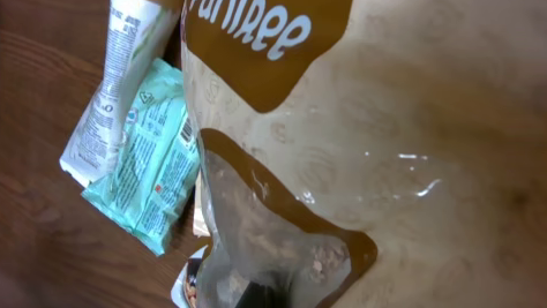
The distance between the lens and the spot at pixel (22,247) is 17.1 in.
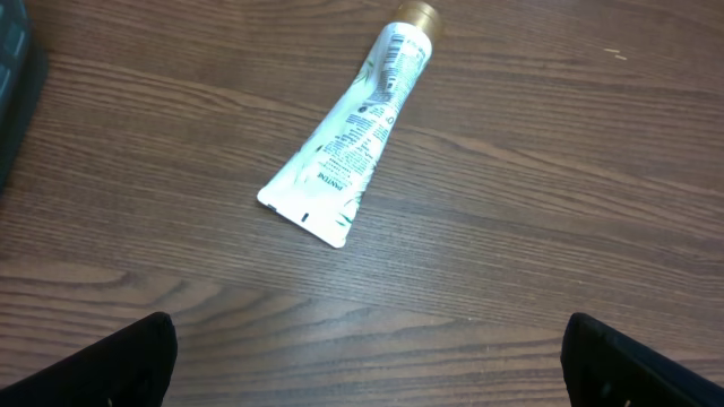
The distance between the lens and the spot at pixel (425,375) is 11.1 in.
